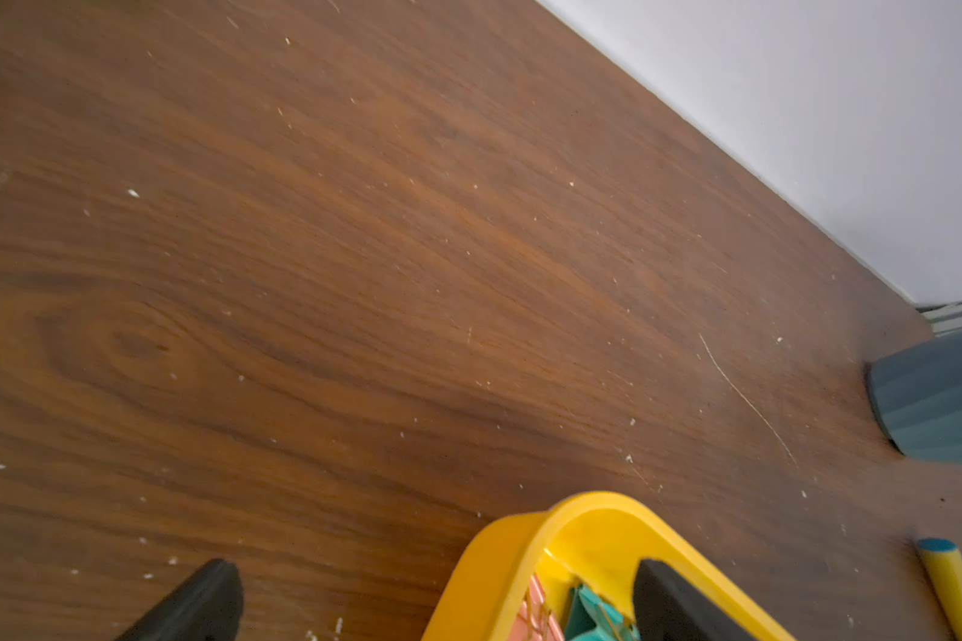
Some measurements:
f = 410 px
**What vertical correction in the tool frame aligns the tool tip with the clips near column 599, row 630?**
Down 12.7 cm.

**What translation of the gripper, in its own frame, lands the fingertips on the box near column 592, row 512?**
Right 6.7 cm, down 5.0 cm, forward 5.9 cm.

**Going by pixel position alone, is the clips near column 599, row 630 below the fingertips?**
Yes.

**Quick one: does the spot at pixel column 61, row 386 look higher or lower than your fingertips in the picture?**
Higher.

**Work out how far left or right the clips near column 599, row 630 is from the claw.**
Right 8.4 cm.

